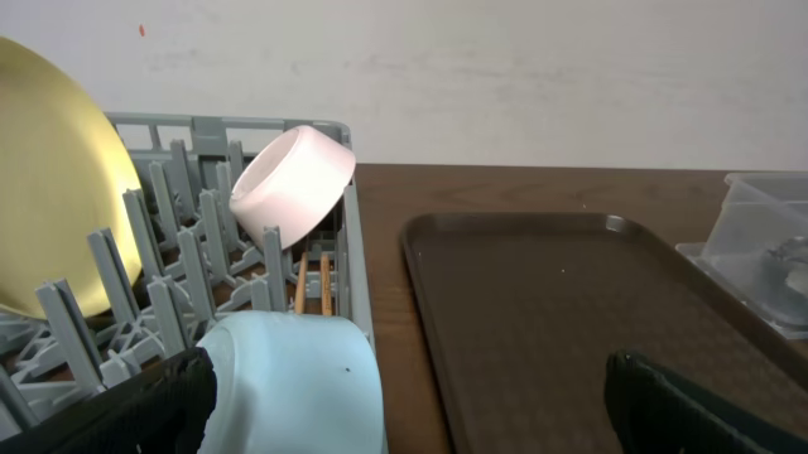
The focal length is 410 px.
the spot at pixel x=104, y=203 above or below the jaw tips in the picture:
above
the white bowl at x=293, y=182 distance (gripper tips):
10 inches
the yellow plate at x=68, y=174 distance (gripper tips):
13 inches
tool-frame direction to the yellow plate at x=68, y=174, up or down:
down
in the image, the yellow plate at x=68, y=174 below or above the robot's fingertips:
above
